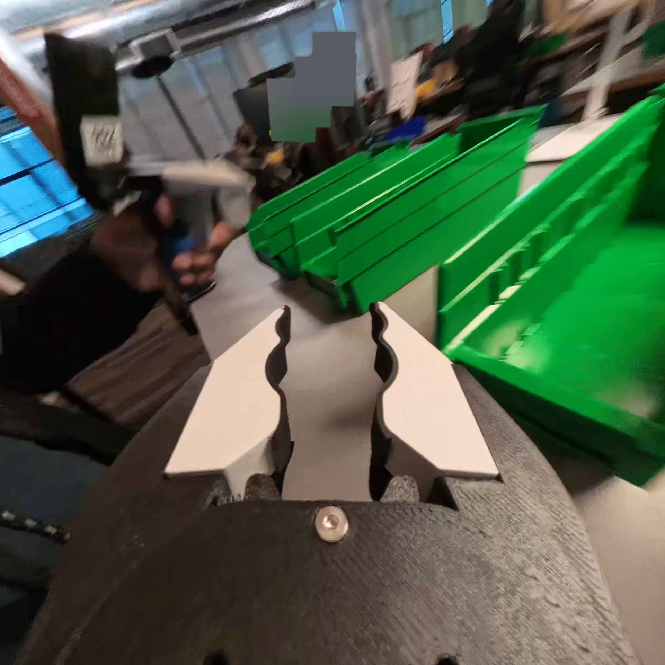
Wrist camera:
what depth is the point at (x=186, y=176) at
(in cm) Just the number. 20.4
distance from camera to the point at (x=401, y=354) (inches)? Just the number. 3.9
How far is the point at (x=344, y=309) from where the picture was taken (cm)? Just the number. 33.2
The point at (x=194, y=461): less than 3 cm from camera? nope
